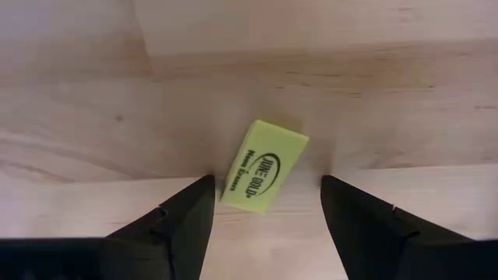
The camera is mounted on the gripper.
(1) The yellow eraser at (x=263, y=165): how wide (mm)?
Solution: 22
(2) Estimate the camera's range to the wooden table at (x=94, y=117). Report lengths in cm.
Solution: 9
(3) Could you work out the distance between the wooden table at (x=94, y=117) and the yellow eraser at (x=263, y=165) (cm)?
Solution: 7
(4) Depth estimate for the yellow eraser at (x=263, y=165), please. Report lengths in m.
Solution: 0.10
